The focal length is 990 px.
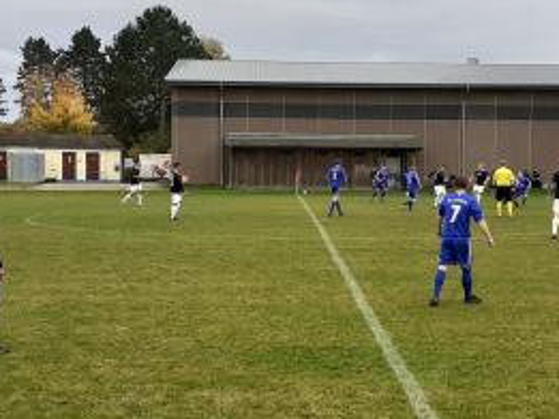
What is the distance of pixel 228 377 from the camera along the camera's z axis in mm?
9365

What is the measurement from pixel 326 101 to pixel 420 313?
52.4 metres

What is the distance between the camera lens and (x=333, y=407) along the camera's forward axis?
8.22 meters

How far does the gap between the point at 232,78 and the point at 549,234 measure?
4128cm

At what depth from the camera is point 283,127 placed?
64832mm

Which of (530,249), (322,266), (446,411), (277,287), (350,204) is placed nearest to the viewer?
(446,411)

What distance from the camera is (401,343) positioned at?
10999 millimetres

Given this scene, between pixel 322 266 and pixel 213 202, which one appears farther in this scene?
pixel 213 202

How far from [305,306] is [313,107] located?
5192cm

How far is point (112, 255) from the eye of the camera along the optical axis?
67.8ft

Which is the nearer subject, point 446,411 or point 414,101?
point 446,411

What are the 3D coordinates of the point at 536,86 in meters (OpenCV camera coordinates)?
(16.82, -8.06, 63.83)

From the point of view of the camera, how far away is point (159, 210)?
1495 inches

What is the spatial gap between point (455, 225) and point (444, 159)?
169 ft

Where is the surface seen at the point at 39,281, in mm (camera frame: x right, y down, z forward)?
(-3956, 1185, 16580)

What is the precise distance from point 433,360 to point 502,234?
55.8 feet

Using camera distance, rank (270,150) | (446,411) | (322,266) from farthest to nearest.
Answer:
(270,150)
(322,266)
(446,411)

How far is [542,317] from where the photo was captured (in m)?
12.7

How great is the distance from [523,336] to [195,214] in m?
24.6

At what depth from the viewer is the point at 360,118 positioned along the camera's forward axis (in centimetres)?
6469

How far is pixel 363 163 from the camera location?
64.2 meters

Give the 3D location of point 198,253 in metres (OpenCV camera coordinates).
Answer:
(-1.71, 0.92, 20.95)

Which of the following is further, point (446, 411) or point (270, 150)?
point (270, 150)
